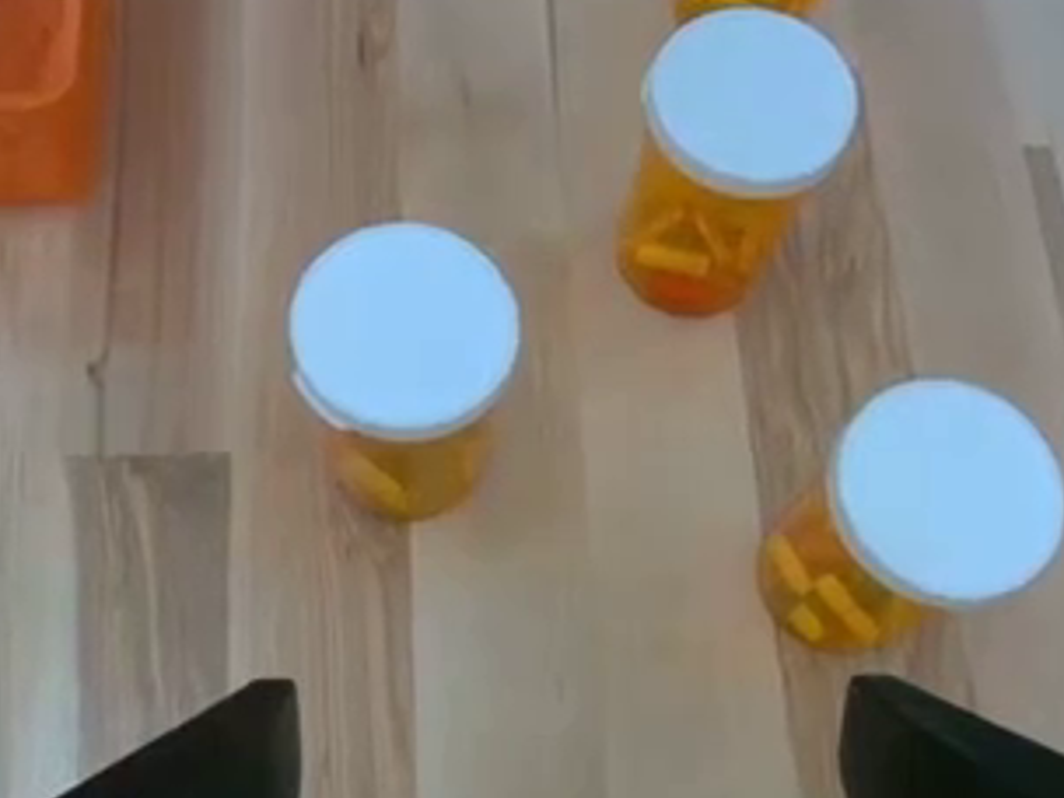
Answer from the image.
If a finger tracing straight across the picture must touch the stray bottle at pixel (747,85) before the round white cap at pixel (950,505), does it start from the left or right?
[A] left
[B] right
A
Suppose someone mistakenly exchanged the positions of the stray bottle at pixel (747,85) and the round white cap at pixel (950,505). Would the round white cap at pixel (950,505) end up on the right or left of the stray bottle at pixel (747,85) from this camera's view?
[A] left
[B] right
A
